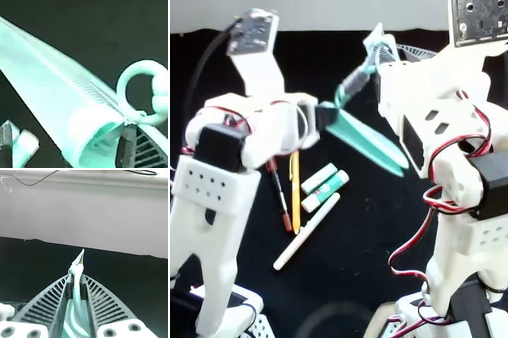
How far from the camera would you say pixel (x=113, y=76) is? Report lengths in inches.
Answer: Pixel (x=113, y=76) sits about 14.1 inches away.
How far back from the lens is pixel (x=146, y=84)? Report lengths in inches.
Answer: 13.7 inches.
Report the depth value at pixel (x=142, y=79). Report lengths in inches.
Answer: Somewhere near 13.8 inches.
Pixel (x=142, y=79) and pixel (x=146, y=84): distance? Report lengths in inches.
Answer: Straight line: 0.3 inches.
Where along the depth axis is pixel (x=144, y=92), counting from the camera? Report lengths in inches.
Answer: Depth: 13.5 inches.
Quick check: how far is pixel (x=113, y=76) from pixel (x=144, y=92)? Report lengths in inches.
Answer: Close to 1.5 inches.
